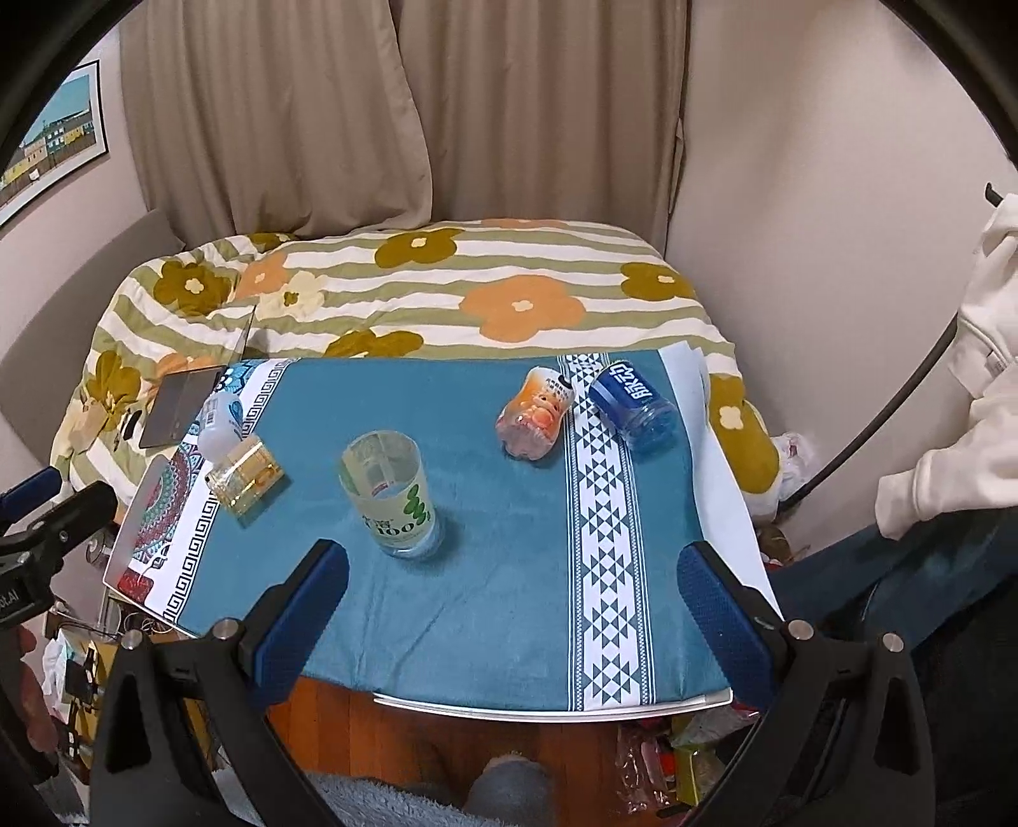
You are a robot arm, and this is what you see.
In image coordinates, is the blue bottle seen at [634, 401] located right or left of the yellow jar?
right
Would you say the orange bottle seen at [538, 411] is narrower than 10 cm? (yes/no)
Yes
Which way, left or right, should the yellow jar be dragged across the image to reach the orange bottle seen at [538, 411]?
right
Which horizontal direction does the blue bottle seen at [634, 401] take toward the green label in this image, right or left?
left
